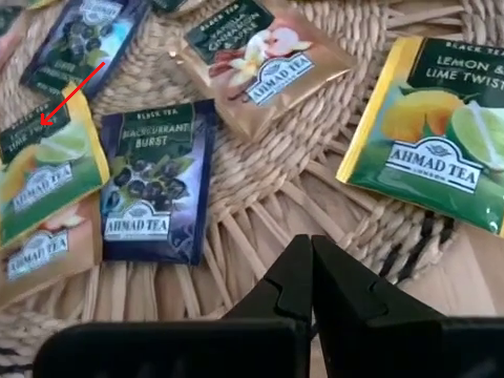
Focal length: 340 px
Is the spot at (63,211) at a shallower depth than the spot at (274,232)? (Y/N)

N.

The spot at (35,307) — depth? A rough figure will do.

0.15 m.

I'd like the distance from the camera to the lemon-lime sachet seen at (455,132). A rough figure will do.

0.12 m.

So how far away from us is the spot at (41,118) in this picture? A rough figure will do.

0.20 m.

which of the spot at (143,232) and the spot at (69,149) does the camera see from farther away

The spot at (69,149).

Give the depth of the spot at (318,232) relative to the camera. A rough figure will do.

0.13 m.

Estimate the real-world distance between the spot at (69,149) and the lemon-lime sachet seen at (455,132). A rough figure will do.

0.18 m.

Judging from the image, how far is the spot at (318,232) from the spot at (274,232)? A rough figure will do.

0.02 m.

